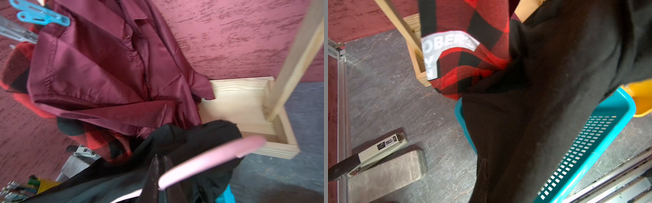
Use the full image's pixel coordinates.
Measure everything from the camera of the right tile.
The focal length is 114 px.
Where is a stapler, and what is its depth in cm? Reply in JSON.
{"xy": [378, 147], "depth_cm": 28.0}
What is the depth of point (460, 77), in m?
0.237
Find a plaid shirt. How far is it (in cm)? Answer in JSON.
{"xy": [468, 58], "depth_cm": 19.5}
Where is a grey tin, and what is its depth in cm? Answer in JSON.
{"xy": [389, 168], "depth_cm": 27.4}
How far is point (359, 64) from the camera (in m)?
0.393
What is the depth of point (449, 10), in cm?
11.2
